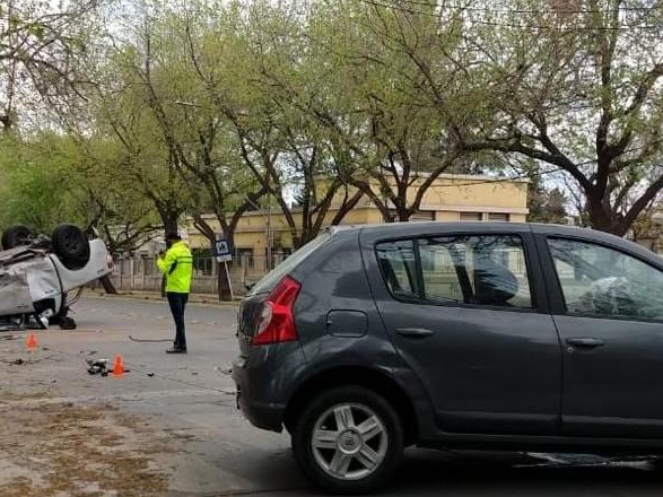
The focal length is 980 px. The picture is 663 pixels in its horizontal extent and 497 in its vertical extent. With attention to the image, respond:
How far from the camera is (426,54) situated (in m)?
23.4

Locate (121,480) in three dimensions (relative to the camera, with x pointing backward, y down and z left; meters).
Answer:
(-6.07, 1.41, 1.27)

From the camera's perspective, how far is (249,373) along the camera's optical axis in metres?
5.79

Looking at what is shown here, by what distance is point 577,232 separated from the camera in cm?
602

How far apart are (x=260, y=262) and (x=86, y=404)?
40.3 m

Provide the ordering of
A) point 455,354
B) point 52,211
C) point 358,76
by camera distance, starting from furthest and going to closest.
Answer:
point 52,211
point 358,76
point 455,354

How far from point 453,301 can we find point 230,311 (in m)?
25.7

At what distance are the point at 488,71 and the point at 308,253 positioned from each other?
17140 mm

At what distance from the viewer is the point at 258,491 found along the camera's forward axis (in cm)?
586

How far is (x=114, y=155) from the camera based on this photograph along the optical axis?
130 feet

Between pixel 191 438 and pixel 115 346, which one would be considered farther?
pixel 115 346

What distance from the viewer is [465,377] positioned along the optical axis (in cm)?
565

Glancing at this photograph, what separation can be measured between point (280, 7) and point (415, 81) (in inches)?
310

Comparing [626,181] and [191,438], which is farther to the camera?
[626,181]

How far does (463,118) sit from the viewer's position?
75.1 feet

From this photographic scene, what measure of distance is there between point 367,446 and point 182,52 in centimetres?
2831

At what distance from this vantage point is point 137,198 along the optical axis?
4445 cm

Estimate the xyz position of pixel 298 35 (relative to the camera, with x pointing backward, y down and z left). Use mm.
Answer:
(-28446, -6128, 934)

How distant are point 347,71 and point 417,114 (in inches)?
92.7

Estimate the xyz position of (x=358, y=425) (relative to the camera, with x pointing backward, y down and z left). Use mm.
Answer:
(-5681, 1020, -158)

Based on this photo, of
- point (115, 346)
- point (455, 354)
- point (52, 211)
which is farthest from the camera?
point (52, 211)

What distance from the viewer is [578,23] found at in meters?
21.1

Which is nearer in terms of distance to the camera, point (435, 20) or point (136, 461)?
point (136, 461)
